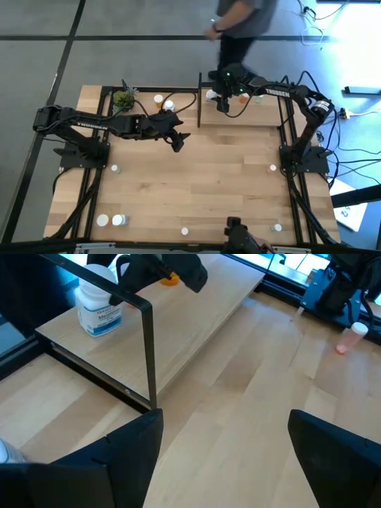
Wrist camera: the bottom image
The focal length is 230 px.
How much reach is still needed along the approach axis to get level with the pink bottle located at (349, 338), in inches?
13.2in

How far is the pink bottle located at (349, 338) laterally from where the fingertips are, in inches?
10.3in right

